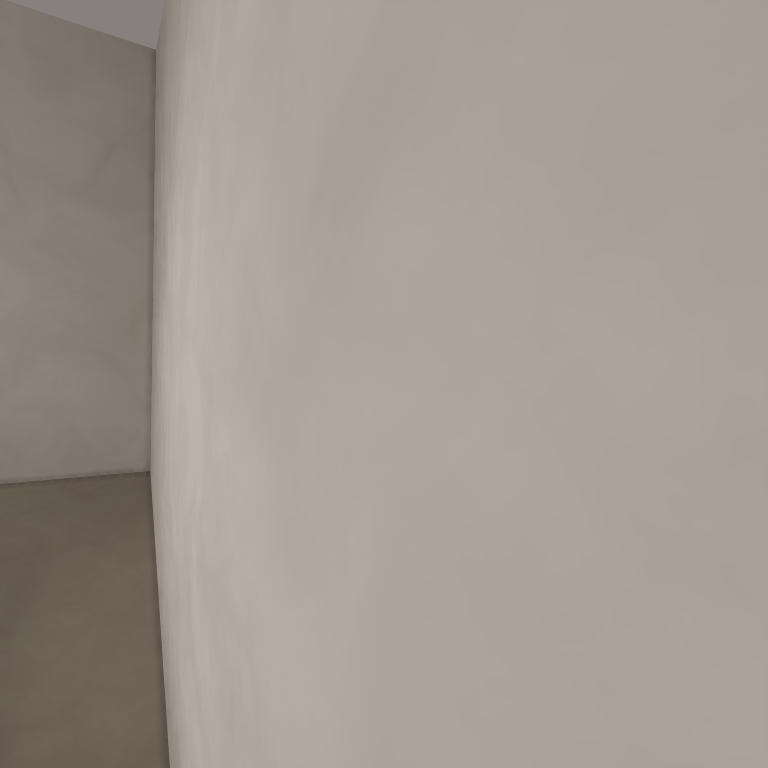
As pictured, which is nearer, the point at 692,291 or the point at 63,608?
the point at 692,291

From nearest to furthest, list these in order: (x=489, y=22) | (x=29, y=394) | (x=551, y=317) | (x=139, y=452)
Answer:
1. (x=551, y=317)
2. (x=489, y=22)
3. (x=29, y=394)
4. (x=139, y=452)

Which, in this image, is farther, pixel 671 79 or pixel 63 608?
pixel 63 608

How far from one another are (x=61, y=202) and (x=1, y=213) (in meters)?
0.325

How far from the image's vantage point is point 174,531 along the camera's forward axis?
158.9 cm

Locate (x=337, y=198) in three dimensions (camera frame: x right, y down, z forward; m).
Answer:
(-0.034, -0.137, 0.327)

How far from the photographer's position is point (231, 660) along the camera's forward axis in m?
0.678

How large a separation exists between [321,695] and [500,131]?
1.332ft

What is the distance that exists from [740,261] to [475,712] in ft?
0.661

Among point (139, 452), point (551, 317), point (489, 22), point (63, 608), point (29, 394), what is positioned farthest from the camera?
point (139, 452)

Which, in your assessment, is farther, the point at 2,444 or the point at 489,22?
the point at 2,444

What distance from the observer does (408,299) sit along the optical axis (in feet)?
0.799

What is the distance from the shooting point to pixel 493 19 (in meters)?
0.186

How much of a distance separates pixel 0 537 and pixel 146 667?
4.682ft

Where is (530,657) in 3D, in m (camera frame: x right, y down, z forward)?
(0.056, 0.104, 0.169)

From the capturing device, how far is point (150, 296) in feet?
10.594

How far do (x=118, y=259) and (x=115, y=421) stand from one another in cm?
122.8

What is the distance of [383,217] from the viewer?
0.878 feet

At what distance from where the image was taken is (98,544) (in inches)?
111.73

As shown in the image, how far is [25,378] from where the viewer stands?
3054 mm

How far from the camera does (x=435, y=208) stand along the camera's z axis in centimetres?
22.2

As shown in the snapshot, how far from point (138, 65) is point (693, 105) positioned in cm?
361.7

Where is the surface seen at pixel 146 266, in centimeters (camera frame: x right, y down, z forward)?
(-168.7, -83.5, 315.0)
